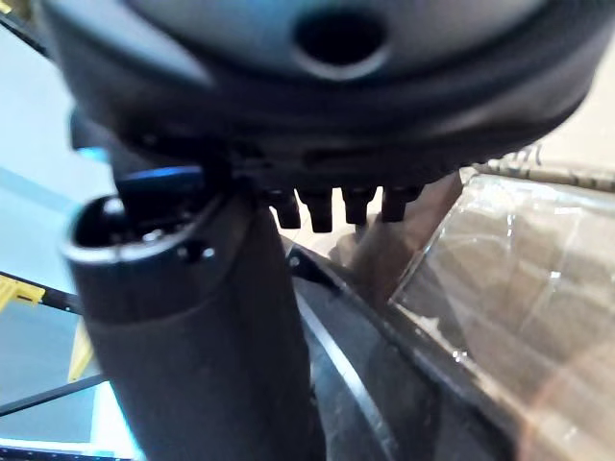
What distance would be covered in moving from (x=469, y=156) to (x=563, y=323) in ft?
0.282

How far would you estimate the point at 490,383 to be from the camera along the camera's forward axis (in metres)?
0.107

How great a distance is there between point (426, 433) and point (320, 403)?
4.7 cm

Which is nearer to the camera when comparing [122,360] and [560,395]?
[122,360]

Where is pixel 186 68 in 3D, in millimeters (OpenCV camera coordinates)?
(-20, -26, 45)

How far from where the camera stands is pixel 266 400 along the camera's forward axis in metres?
0.065

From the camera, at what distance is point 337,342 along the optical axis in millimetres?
138

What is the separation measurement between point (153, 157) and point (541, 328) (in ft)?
0.442

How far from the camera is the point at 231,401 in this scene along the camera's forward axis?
59 mm

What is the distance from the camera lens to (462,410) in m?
0.101

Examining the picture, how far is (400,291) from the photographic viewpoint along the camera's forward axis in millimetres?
142

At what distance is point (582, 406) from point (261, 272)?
0.114m

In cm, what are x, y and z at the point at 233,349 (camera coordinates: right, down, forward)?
(-1.6, 2.2, 5.6)

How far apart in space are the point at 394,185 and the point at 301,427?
67 millimetres

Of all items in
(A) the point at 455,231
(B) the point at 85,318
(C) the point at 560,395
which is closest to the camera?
(B) the point at 85,318

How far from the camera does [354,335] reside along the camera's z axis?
13.4 cm

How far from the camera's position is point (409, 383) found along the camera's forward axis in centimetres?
11.4

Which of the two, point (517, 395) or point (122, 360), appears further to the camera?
point (517, 395)

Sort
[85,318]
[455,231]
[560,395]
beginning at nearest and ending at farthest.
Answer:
[85,318], [560,395], [455,231]

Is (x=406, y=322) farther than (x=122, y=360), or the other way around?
(x=406, y=322)

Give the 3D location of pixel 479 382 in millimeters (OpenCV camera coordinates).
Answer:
(62, 56, 108)

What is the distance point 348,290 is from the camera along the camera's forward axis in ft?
0.476
